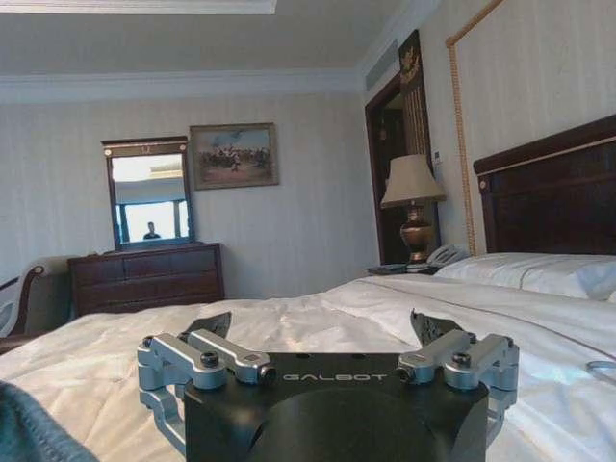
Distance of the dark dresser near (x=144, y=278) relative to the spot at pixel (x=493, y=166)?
Roughly 2.56 meters

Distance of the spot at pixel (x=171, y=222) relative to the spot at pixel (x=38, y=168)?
Roughly 1.22 meters

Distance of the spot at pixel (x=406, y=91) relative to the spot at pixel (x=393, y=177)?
Roughly 0.82 meters

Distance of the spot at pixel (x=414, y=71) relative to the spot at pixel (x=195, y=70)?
Roughly 1.97 meters

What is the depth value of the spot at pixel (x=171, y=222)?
Roughly 3.44 meters

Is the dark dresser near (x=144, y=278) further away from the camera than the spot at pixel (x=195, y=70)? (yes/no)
No

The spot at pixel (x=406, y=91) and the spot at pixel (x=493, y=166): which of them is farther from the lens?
The spot at pixel (x=406, y=91)

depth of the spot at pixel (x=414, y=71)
Roughly 2.76 meters

